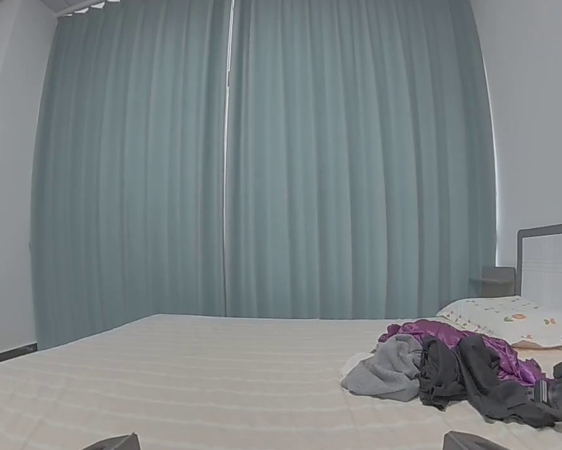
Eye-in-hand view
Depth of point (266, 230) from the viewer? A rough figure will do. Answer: 202cm
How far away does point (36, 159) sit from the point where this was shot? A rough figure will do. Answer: 233cm
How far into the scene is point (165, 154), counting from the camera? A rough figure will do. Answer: 216cm
